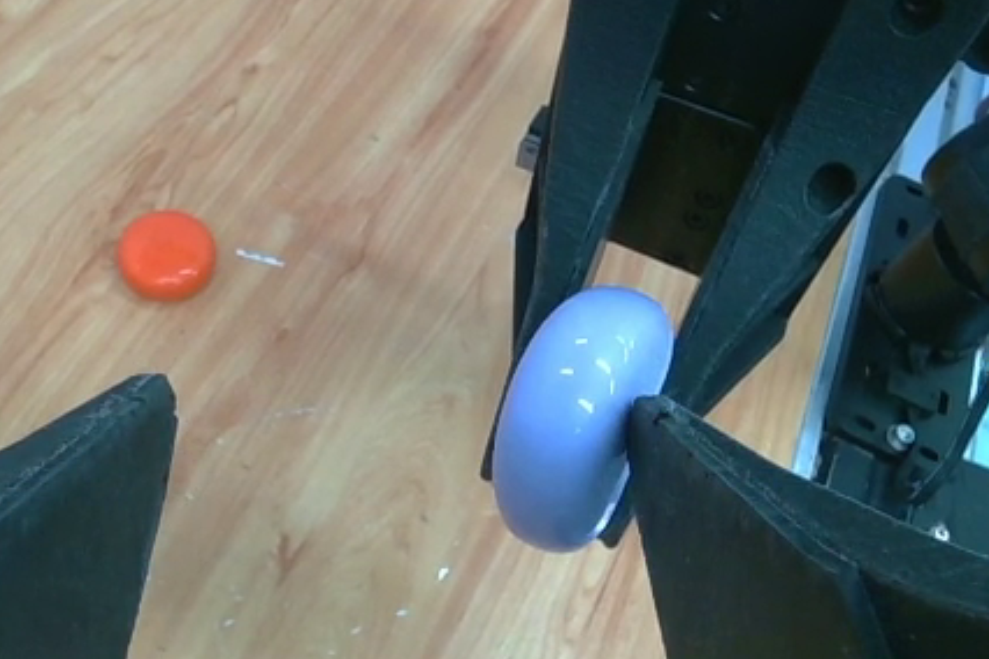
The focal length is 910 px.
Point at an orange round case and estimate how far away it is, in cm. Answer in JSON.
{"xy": [168, 256], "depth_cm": 45.4}
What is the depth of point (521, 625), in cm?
40.3
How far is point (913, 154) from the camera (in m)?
0.595
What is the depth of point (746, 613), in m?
0.096
